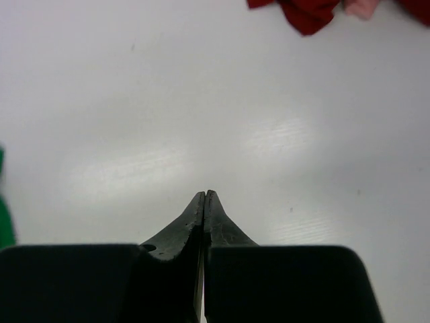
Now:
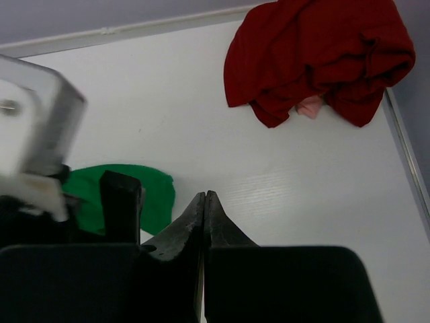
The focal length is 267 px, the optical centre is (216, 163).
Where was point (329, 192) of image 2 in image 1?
[383, 121]
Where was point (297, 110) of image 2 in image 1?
[344, 9]
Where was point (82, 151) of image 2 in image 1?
[63, 78]
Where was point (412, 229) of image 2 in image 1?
out of view
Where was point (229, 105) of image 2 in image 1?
[249, 7]
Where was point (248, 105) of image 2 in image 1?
[276, 3]
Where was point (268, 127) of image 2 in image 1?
[303, 35]
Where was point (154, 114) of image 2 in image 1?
[149, 25]
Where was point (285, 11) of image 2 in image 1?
out of view
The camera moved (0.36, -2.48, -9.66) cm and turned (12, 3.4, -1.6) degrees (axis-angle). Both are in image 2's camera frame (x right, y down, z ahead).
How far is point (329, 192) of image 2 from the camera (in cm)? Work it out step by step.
In image 1: (383, 121)
Lens distortion: small
With the camera's turn undone = (383, 121) rotated by (-12, -3.4, 1.6) degrees = (361, 182)
Parallax in x = 361 - 329 = 32 px
Pixels from centre = 361 - 216 = 145 px
Depth = (focal length × move right - pixels from centre × move ahead) / parallax = (267 × 0.36 - 145 × (-9.66)) / 32 = (96.12 - (-1400.7)) / 32 = 1496.82 / 32 = 46.8 cm
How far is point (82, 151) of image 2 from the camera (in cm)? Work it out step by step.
In image 1: (63, 78)
Lens distortion: small
With the camera's turn undone = (63, 78) rotated by (-12, -3.4, 1.6) degrees = (50, 130)
Parallax in x = 50 - 82 = -32 px
Pixels from centre = 50 - 216 = -166 px
Depth = (focal length × move right - pixels from centre × move ahead) / parallax = (267 × 0.36 - (-166) × (-9.66)) / (-32) = (96.12 - 1603.56) / (-32) = -1507.44 / (-32) = 47.1 cm
